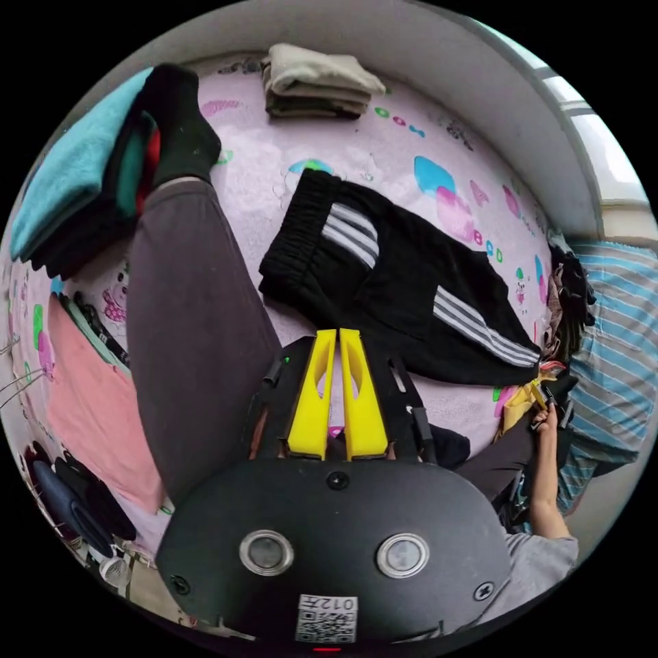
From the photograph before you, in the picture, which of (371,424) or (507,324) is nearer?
(371,424)

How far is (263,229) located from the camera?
1.037ft

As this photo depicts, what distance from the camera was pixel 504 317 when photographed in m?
0.497

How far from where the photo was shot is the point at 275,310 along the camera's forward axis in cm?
33.8

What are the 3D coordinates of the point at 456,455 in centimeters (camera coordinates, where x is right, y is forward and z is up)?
(42.4, 50.6, -41.6)

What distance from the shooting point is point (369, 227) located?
318mm

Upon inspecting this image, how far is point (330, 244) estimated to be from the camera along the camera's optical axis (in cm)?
29.3

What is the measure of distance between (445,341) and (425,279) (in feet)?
0.533

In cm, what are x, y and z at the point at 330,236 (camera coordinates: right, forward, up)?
(-0.6, 29.0, 15.9)

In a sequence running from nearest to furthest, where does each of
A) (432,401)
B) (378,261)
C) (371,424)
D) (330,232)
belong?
(371,424)
(330,232)
(378,261)
(432,401)

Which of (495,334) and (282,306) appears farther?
(495,334)

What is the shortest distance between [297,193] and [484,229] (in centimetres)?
62.8

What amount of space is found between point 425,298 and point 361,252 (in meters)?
0.196

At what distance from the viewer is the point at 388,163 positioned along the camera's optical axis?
36.7cm

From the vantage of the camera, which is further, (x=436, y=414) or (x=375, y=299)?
(x=436, y=414)

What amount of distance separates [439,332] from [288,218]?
40.3 centimetres

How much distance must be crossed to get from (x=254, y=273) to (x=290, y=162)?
0.867ft

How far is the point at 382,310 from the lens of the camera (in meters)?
0.377

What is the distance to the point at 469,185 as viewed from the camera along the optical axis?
17.78 inches

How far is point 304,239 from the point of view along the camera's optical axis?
273mm

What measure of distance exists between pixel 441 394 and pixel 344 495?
53.8 cm

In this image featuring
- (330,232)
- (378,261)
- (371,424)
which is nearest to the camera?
(371,424)

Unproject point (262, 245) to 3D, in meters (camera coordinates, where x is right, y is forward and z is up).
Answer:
(-0.131, 0.319, 0.163)
